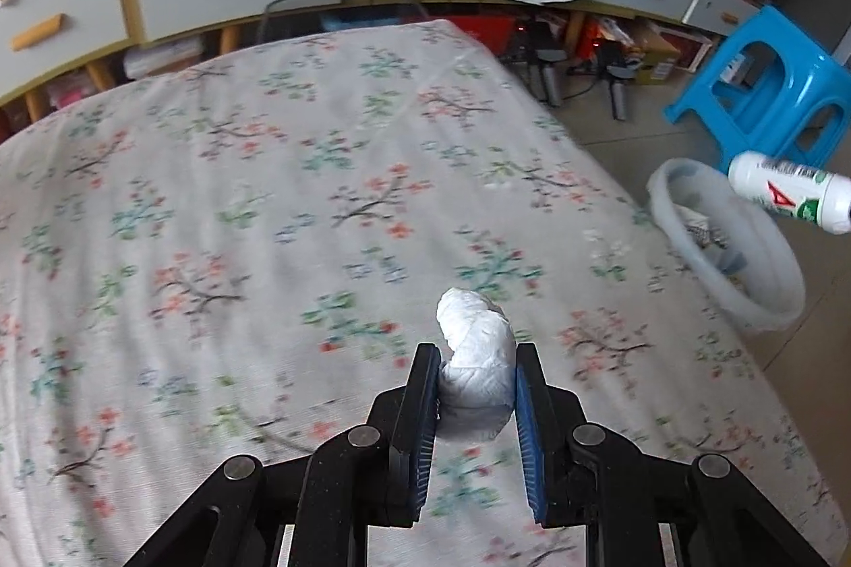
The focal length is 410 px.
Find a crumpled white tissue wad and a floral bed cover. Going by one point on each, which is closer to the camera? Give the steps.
Crumpled white tissue wad: pixel (478, 370), depth ≈ 10.7 cm
Floral bed cover: pixel (222, 201), depth ≈ 20.0 cm
Comparison: 10.7 < 20.0
Closer to the camera: crumpled white tissue wad
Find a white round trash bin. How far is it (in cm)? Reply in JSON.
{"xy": [771, 316], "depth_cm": 25.2}
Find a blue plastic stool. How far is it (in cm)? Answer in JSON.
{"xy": [768, 80], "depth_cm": 92.2}
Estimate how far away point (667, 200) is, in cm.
29.2
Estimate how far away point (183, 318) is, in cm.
16.0
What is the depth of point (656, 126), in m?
0.975
